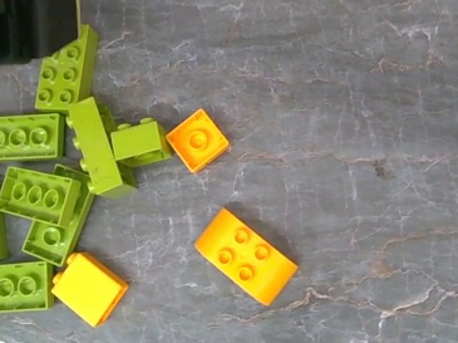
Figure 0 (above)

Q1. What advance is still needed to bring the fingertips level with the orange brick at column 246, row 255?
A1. Roughly 17.8 cm ahead of the tips.

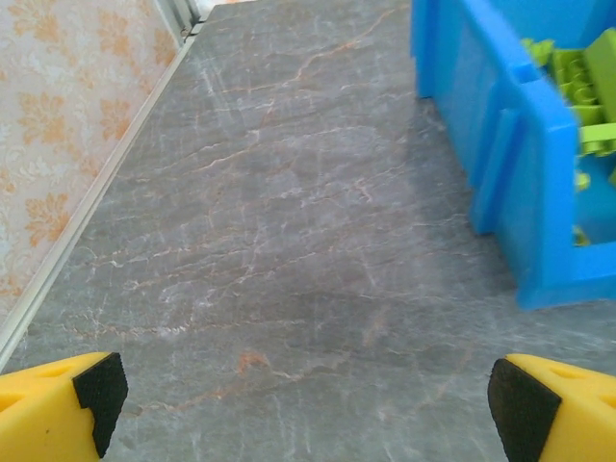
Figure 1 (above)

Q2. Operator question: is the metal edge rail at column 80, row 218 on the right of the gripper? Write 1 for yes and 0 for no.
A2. 0

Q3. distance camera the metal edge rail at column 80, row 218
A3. Its depth is about 31.9 cm.

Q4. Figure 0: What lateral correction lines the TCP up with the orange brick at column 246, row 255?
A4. I'd say 1.2 cm right.

